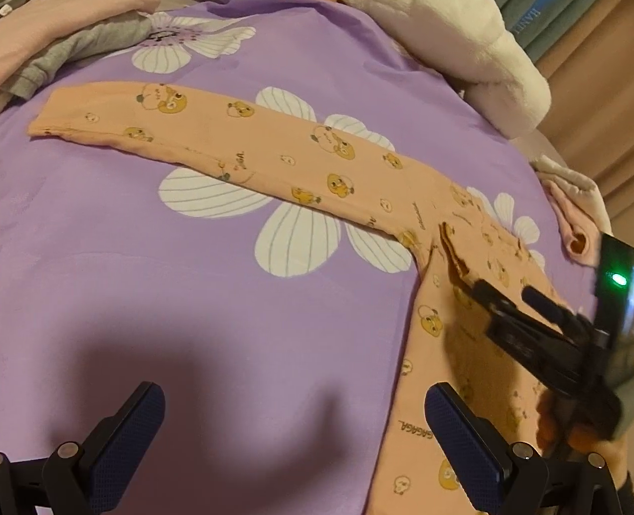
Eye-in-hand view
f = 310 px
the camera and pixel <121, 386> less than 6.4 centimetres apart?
No
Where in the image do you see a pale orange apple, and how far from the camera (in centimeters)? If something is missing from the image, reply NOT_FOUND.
NOT_FOUND
